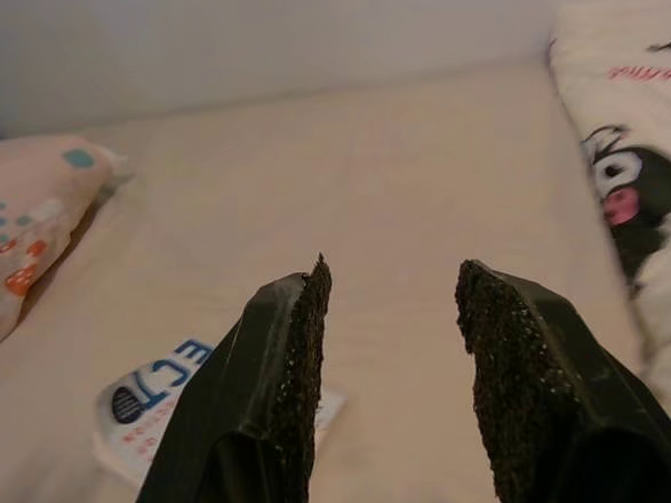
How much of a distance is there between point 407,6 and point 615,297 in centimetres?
65.2

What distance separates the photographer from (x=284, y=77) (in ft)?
3.119

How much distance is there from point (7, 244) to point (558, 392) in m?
0.700

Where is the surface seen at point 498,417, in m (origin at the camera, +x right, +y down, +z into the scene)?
(0.029, 0.029, 0.081)

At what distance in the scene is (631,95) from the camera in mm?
604

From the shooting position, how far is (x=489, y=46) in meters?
0.862

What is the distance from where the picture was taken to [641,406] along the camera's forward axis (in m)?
0.060

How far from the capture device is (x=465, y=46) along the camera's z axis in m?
0.867

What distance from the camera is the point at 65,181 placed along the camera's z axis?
702 mm

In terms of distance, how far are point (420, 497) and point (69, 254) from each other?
0.612 m

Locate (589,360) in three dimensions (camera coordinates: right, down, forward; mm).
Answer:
(36, 15, 65)

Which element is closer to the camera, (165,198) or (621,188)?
(621,188)

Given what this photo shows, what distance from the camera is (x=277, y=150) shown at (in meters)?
0.803

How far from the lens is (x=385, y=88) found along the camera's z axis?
2.926 ft

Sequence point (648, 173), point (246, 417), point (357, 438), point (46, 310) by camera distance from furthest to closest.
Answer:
1. point (46, 310)
2. point (648, 173)
3. point (357, 438)
4. point (246, 417)

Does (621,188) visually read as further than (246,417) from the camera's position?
Yes

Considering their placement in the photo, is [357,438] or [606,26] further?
[606,26]

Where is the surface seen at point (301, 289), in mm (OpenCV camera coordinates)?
(-6, 7, 85)

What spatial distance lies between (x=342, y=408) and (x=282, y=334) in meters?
0.359

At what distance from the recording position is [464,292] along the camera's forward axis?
0.108 m

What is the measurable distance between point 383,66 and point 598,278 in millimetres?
626

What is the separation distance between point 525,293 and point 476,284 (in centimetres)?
2.1

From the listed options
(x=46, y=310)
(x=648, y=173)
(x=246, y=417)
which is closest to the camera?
(x=246, y=417)
